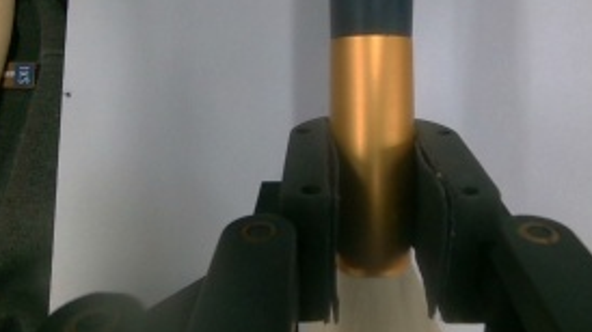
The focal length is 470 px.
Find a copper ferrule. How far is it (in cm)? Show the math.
Location: (370, 113)
Endpoints: (372, 35), (372, 274)
Size in the image = 274 − 35 = 239 px
Physical size ≈ 3.9 cm
Distance = focal length × physical size ÷ size in the image = 470 × 3.9 ÷ 239 = 7.7 cm
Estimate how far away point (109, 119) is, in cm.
16.3
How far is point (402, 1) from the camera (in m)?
0.077
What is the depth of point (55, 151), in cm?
20.4
